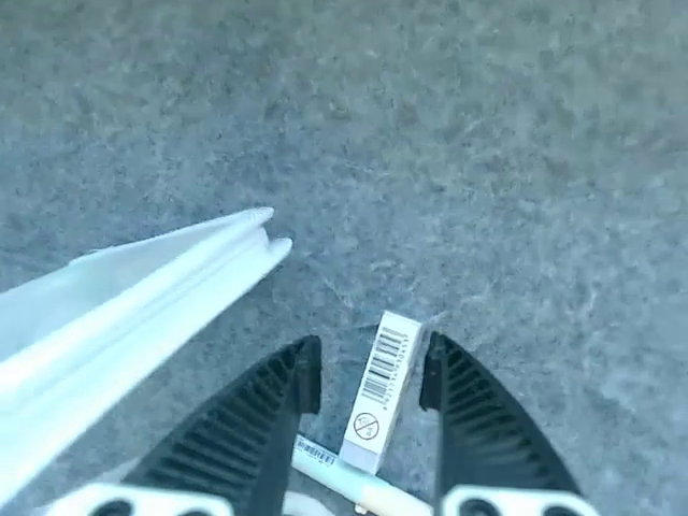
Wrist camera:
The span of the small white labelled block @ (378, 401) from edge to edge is 0.016m.
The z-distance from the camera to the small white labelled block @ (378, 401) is 0.183m.
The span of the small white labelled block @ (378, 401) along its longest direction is 0.059m.
